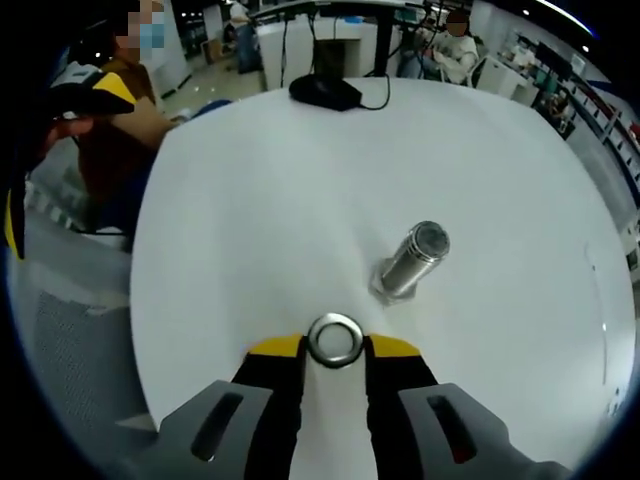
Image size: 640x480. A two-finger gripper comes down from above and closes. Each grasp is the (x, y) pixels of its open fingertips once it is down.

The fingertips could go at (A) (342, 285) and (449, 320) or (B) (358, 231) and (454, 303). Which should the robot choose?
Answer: B

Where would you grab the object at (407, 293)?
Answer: [[356, 246], [456, 280]]

